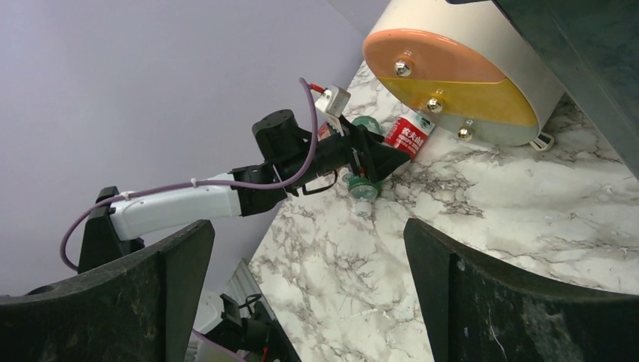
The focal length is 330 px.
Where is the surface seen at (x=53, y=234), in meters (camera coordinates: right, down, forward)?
(-0.607, 0.116, 0.728)

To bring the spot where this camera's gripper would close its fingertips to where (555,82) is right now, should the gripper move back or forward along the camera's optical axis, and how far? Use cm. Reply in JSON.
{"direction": "forward", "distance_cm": 19.3}

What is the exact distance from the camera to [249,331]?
657 mm

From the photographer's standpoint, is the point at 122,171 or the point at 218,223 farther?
the point at 218,223

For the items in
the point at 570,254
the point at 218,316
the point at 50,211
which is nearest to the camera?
the point at 570,254

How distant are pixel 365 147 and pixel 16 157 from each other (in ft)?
2.350

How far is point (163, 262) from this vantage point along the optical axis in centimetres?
10.1

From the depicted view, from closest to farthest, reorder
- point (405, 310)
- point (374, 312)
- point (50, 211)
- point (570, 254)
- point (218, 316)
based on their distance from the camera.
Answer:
point (570, 254), point (405, 310), point (374, 312), point (218, 316), point (50, 211)

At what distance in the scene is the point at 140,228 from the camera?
462mm

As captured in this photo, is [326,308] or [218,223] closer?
[326,308]

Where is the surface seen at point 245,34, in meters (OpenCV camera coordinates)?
(-0.191, -0.371, 0.809)

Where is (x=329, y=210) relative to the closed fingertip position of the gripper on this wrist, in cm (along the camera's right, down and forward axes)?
(2.4, 4.4, 59.1)

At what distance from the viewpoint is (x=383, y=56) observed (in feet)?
1.342

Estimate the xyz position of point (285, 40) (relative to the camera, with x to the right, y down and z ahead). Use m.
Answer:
(-0.097, -0.376, 0.858)

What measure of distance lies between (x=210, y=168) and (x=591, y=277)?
2.567ft

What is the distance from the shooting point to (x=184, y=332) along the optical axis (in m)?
0.118

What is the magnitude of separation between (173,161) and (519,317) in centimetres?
84.8

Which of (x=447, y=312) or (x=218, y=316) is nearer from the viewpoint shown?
(x=447, y=312)

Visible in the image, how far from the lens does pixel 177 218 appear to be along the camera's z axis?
47.7cm

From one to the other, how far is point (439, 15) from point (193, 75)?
636 mm

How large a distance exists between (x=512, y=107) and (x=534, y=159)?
13.4 centimetres

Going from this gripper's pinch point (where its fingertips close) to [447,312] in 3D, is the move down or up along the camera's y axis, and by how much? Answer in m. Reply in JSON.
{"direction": "down", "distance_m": 0.022}

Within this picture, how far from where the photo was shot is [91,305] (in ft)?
0.228

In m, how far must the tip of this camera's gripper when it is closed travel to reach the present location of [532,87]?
0.302

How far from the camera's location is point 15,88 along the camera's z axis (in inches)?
25.16

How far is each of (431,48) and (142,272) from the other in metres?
0.333

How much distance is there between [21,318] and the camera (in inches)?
2.10
